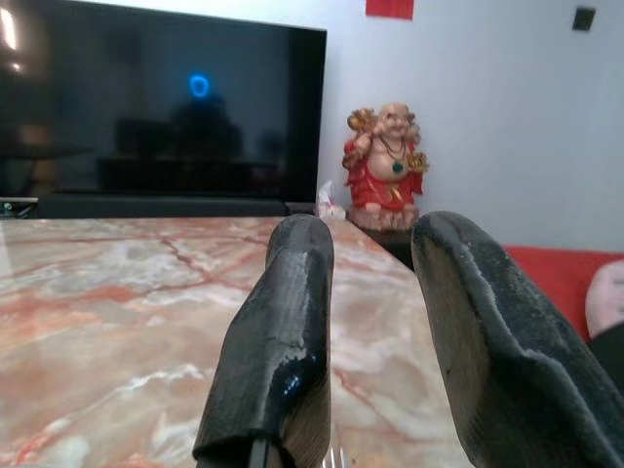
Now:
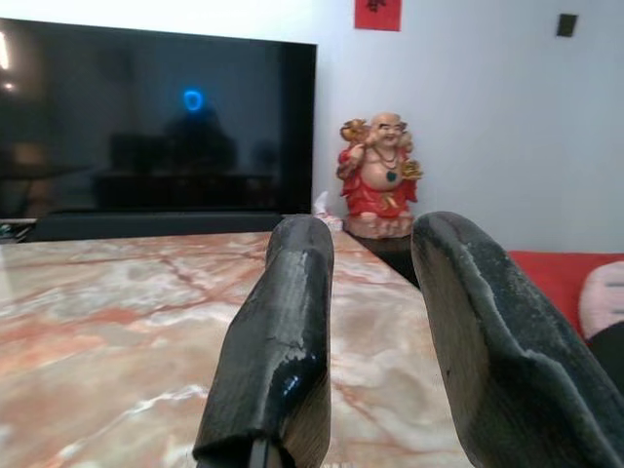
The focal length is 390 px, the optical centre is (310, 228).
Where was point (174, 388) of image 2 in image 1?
[168, 367]
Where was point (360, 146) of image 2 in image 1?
[367, 136]
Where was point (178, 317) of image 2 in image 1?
[176, 297]
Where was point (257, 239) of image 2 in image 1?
[259, 224]
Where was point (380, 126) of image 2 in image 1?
[388, 116]
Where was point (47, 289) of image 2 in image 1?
[44, 265]
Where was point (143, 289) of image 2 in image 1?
[142, 268]
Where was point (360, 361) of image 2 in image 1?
[360, 347]
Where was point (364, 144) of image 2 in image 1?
[371, 134]
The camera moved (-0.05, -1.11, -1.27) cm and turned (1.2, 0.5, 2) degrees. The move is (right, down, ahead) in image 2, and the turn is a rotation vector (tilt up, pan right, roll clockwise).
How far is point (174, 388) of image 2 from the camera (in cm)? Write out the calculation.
In image 1: (168, 367)
Lens distortion: small
Without the rotation = (168, 367) rotated by (-1.2, -0.5, -2) degrees = (168, 382)
Shift in x = 168 − 174 = -6 px, too small to triangulate
Depth by eye ≈ 35.1 cm
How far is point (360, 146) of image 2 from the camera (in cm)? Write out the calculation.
In image 1: (367, 136)
Lens distortion: small
Without the rotation = (367, 136) rotated by (-1.2, -0.5, -2) degrees = (360, 143)
Shift in y = 143 − 146 = -3 px, too small to triangulate
Depth by eye ≈ 147.7 cm
